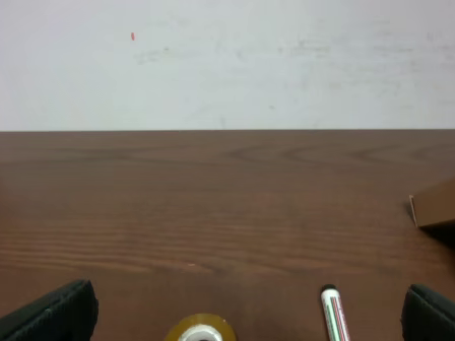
<question>fingertips to the tape under 4 inches? Answer in JSON.</question>
<answer>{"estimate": false}</answer>
<question>Is the marker leftward or rightward of the gripper? Answer in JSON.</question>
<answer>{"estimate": "right"}</answer>
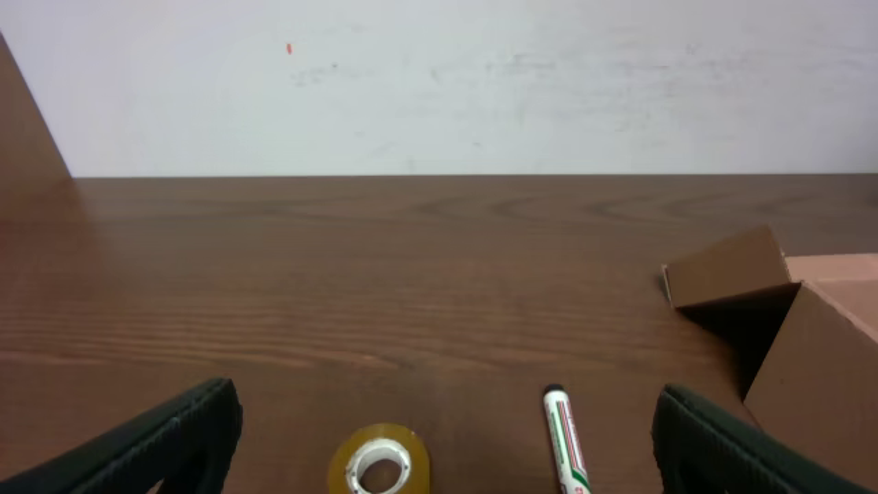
<question>fingertips to the marker under 10 inches? Answer in JSON.</question>
<answer>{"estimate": true}</answer>
<question>Is the tape leftward or rightward of the gripper? Answer in JSON.</question>
<answer>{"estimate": "left"}</answer>
